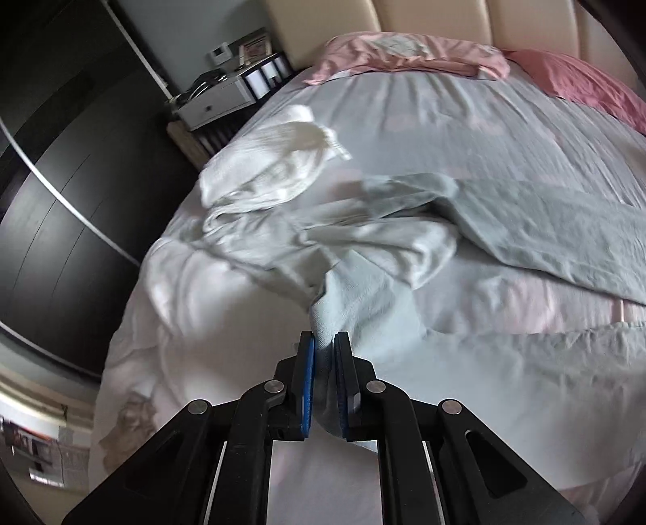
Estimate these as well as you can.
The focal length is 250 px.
**Give a pixel on a white garment, and its distance along the optical axis in centimetres. If something is missing from the image, reply "NOT_FOUND".**
x=275, y=170, 30.9 cm

**Please compute the straight-line distance between the point at x=113, y=244 and the point at x=384, y=255.**
124.6 cm

**The point at x=474, y=93 is less than 20 cm from camera, true? Reply YES or NO.**
NO

**does the nightstand sit closer to the lens than the point at x=512, y=278 does
Reply YES or NO. If something is missing from the image, reply "NOT_FOUND".**
NO

